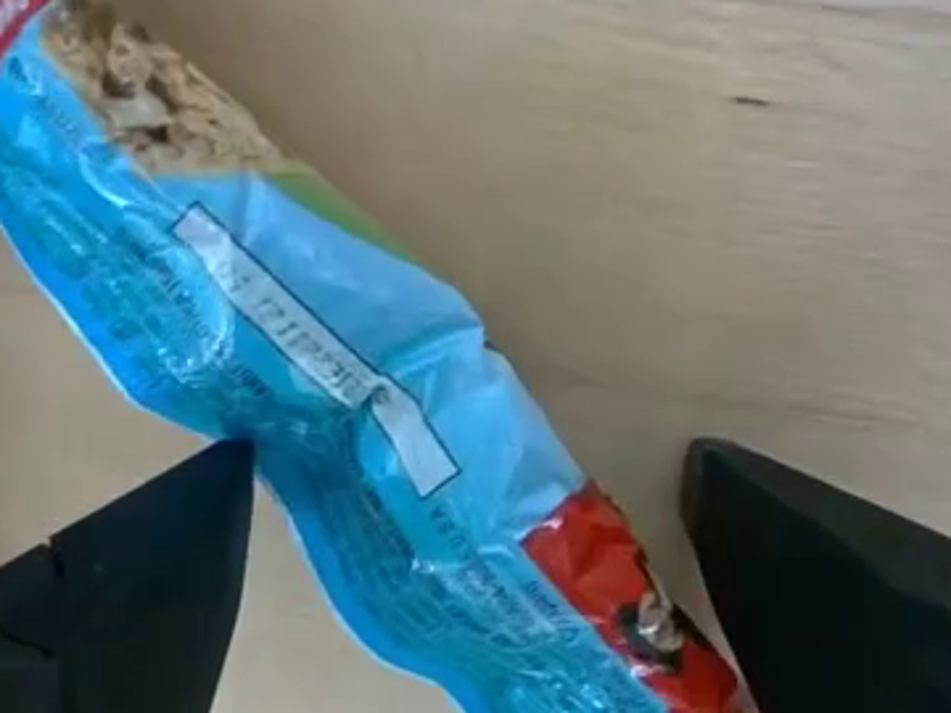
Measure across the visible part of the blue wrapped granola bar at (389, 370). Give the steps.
Actual size ≈ 3.2 cm
Opposite edges: (269, 484), (465, 299)
Apparent size = √((465 − 269)² + (484 − 299)²) = 270 px
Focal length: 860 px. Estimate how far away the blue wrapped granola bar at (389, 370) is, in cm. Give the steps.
Depth = focal length × actual size / apparent size = 860 × 3.2 / 270 = 10.2 cm
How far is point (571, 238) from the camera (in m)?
0.109
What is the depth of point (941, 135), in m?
0.097
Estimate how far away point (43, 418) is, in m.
0.134
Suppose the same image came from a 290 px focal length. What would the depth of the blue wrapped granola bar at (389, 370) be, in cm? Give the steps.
Depth = focal length × actual size / apparent size = 290 × 3.2 / 270 = 3.4 cm
